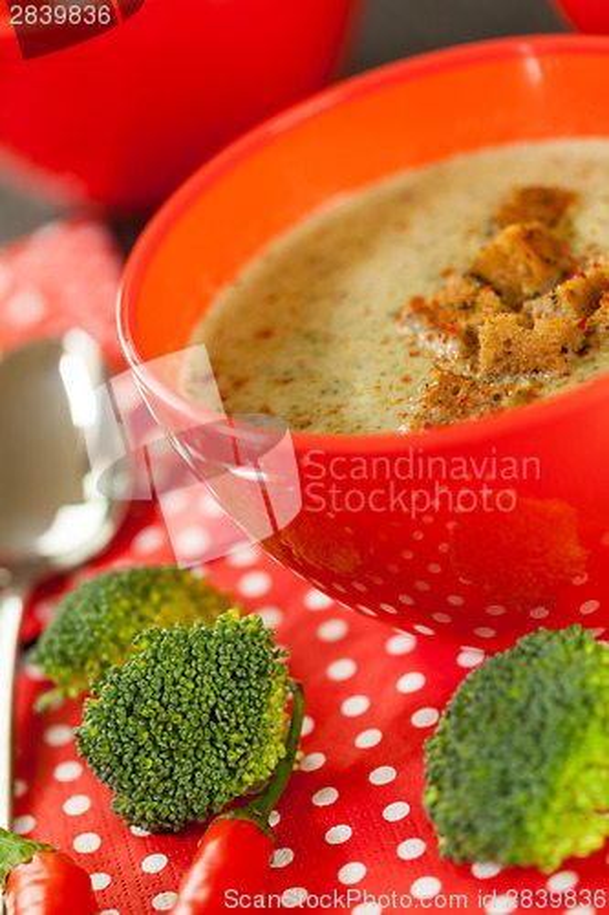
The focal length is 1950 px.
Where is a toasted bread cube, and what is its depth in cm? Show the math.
Pixel: (527, 346)
Edges: (480, 350), (584, 341)
Size in pixels = sqrt((584 - 480)^2 + (350 - 341)^2) = 104 px
Real size ≈ 2.0 cm
Distance = focal length * real size / size in pixels = 1950 * 2.0 / 104 = 37.5 cm
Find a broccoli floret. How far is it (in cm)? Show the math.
Pixel: (189, 721)
Edges: (112, 809), (273, 634)
Size in pixels = sqrt((273 - 112)^2 + (809 - 634)^2) = 238 px
Real size ≈ 4.6 cm
Distance = focal length * real size / size in pixels = 1950 * 4.6 / 238 = 37.7 cm
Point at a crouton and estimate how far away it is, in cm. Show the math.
Pixel: (454, 310)
Edges: (399, 321), (502, 302)
Size in pixels = sqrt((502 - 399)^2 + (321 - 302)^2) = 105 px
Real size ≈ 2.2 cm
Distance = focal length * real size / size in pixels = 1950 * 2.2 / 105 = 40.9 cm
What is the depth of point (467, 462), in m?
0.345
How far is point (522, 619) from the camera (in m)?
0.376
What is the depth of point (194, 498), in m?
0.472
